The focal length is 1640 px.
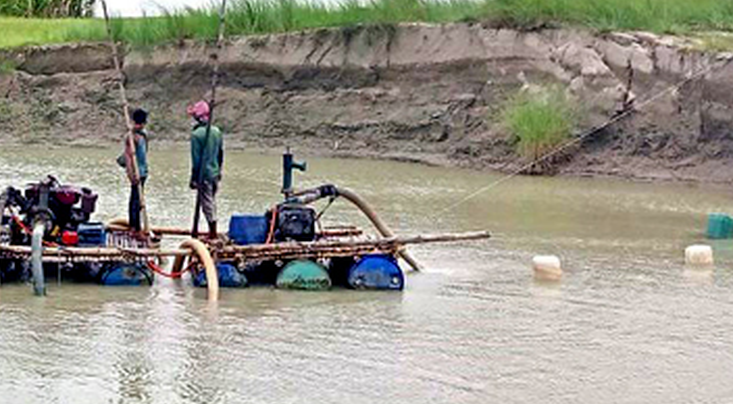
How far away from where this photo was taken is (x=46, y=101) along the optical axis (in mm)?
29368

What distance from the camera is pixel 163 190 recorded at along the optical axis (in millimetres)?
20712

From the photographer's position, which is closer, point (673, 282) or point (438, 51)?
point (673, 282)

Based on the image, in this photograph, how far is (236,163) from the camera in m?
25.0

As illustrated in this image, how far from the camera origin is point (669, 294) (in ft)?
43.5

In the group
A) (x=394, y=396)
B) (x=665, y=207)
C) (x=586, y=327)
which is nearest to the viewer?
(x=394, y=396)

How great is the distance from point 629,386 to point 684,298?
3108mm

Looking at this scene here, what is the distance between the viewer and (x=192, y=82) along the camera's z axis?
95.9 ft

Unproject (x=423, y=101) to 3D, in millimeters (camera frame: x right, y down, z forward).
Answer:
(907, -1608, 26179)

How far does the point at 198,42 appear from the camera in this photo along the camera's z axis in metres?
29.5

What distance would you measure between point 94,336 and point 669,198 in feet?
34.7

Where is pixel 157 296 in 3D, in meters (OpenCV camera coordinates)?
(-1.61, 0.73, 12.57)

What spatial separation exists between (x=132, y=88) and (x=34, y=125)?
211 cm

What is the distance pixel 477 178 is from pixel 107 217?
6798 millimetres

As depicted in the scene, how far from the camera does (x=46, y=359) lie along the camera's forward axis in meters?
10.3

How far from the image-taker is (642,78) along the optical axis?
75.7ft

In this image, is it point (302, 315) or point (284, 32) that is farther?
point (284, 32)

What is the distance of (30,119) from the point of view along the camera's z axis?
28.9m

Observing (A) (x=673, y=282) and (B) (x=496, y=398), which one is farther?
(A) (x=673, y=282)

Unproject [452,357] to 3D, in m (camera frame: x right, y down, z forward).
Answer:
(0.55, 1.00, 10.73)

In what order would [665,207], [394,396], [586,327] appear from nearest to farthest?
[394,396]
[586,327]
[665,207]

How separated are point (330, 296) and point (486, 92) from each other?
42.2 ft

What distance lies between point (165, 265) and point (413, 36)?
1355cm
